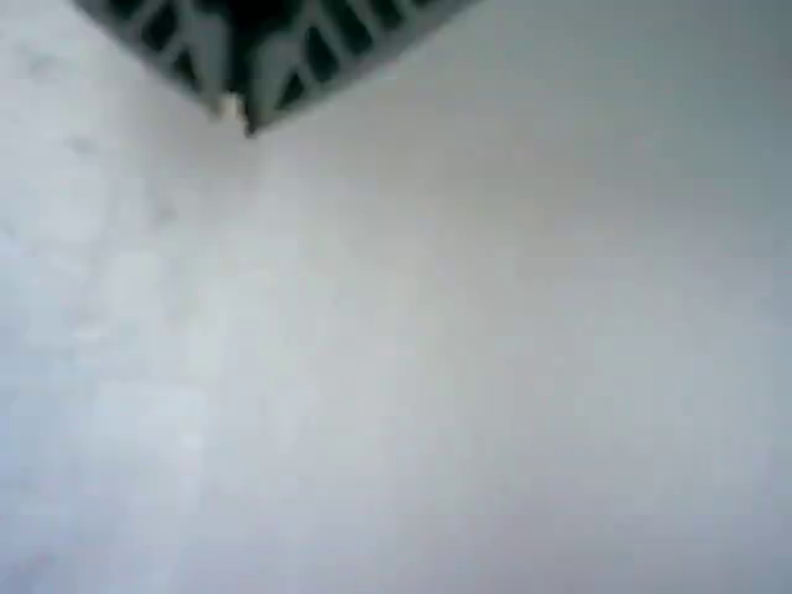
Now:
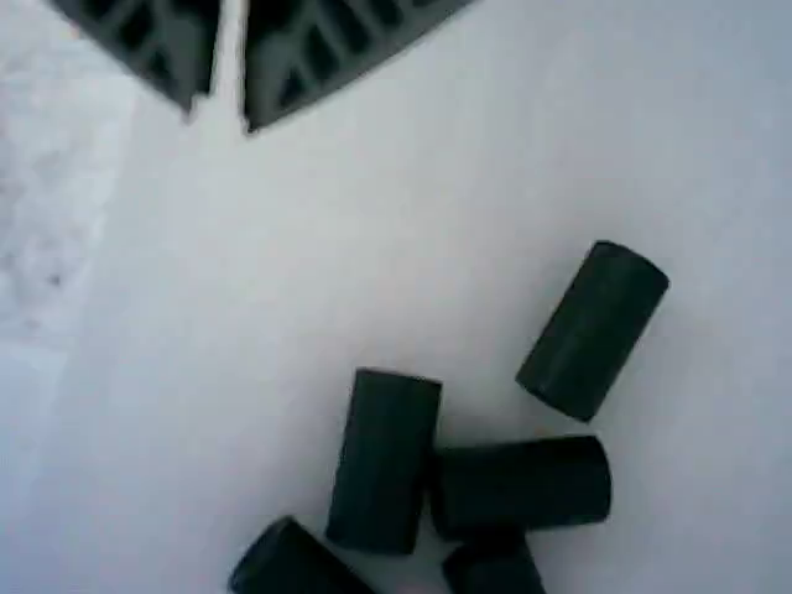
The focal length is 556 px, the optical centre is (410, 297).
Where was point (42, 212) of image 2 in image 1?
out of view
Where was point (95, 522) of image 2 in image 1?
out of view
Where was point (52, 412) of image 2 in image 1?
out of view
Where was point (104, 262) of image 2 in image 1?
out of view
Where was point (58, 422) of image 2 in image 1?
out of view
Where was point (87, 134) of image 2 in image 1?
out of view
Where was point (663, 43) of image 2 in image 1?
out of view
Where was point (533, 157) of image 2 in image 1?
out of view
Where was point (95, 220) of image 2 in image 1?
out of view
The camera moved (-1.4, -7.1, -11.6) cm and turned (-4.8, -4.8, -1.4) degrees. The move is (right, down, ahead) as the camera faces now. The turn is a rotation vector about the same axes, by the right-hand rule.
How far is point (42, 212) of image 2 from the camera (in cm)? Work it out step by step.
Match in image 1: out of view, so can't triangulate
Estimated depth ≈ 27.1 cm
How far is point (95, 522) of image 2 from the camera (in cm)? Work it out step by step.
Match in image 1: out of view, so can't triangulate
Estimated depth ≈ 26.5 cm
